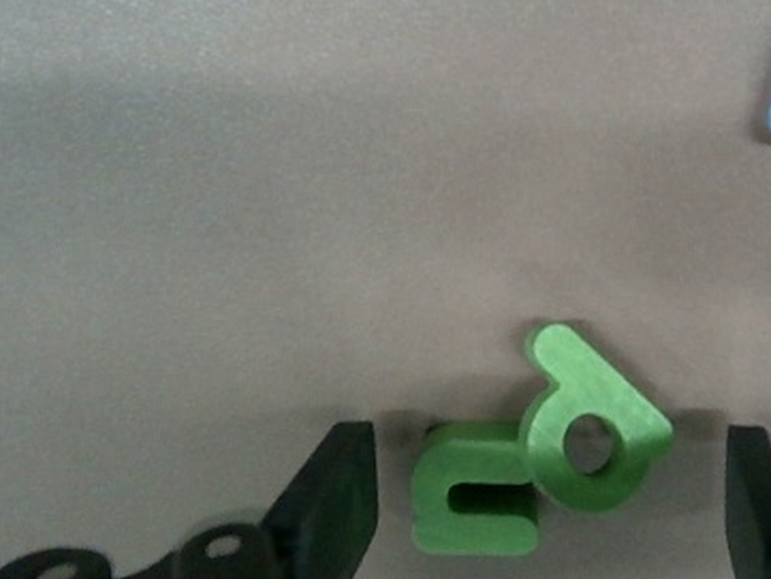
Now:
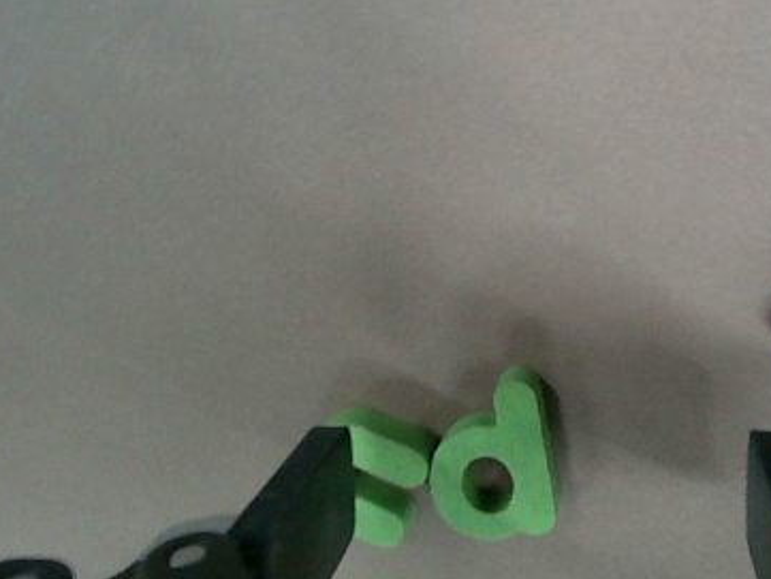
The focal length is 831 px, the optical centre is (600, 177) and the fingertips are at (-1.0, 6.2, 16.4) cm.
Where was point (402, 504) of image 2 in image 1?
[528, 505]
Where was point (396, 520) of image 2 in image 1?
[526, 523]
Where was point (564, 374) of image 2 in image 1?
[590, 300]
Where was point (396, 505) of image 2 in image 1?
[523, 508]
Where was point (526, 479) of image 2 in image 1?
[627, 417]
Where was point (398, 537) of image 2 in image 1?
[533, 540]
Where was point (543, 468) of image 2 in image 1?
[634, 396]
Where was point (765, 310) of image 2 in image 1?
[746, 129]
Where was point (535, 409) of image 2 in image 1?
[582, 345]
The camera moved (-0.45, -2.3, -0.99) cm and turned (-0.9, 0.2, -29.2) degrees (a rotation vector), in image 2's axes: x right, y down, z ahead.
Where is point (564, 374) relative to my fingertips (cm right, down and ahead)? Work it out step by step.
In image 1: (590, 300)
Lens distortion: small
With the camera's turn undone = (590, 300) rotated by (0.9, -0.2, 29.2) degrees = (532, 266)
Disparity in y = 266 − 374 = -108 px
Pixels from centre = 266 − 177 = 89 px
Depth = (focal length × move down − pixels from centre × move ahead) ÷ disparity = (831 × (-2.3) − 89 × (-0.99)) ÷ (-108) = (-1911.3 − (-88.11)) ÷ (-108) = -1823.19 ÷ (-108) = 16.9 cm
Right of the camera = (x − centre x) × depth ÷ focal length = (564 − 600) × 16.9 ÷ 831 = -0.7 cm
Down from the camera = (y − centre y) × depth ÷ focal length = (374 − 177) × 16.9 ÷ 831 = 4.0 cm
From the fingertips = (right, down, depth) − fingertips = (-0.7, 4.0, 16.9) − (-1.0, 6.2, 16.4) = (0.3, -2.2, 0.5) cm
Between the fingers? no
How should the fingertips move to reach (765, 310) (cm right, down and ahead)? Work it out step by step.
In image 1: (746, 129)
Lens distortion: small
With the camera's turn undone = (746, 129) rotated by (0.9, -0.2, 29.2) degrees = (751, 193)
Disparity in y = 193 − 310 = -117 px
Pixels from centre = 193 − 177 = 16 px
Depth = (focal length × move down − pixels from centre × move ahead) ÷ disparity = (831 × (-2.3) − 16 × (-0.99)) ÷ (-117) = (-1911.3 − (-15.84)) ÷ (-117) = -1895.46 ÷ (-117) = 16.2 cm
Right of the camera = (x − centre x) × depth ÷ focal length = (765 − 600) × 16.2 ÷ 831 = 3.2 cm
Down from the camera = (y − centre y) × depth ÷ focal length = (310 − 177) × 16.2 ÷ 831 = 2.6 cm
From the fingertips = (right, down, depth) − fingertips = (3.2, 2.6, 16.2) − (-1.0, 6.2, 16.4) = (4.2, -3.6, -0.2) cm
Between the fingers? no
